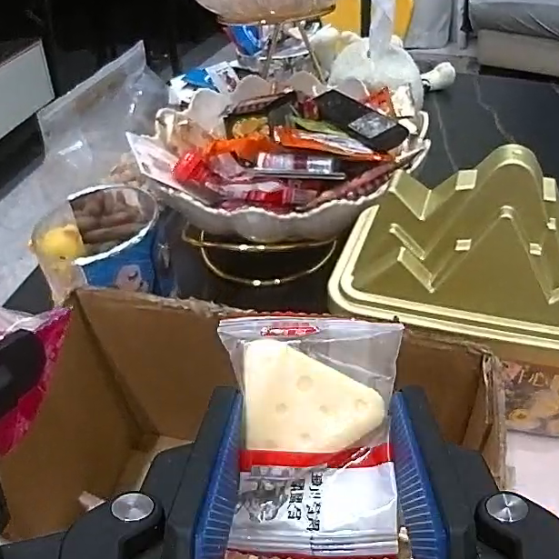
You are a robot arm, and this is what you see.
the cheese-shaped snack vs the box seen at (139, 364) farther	box
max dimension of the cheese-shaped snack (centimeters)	3
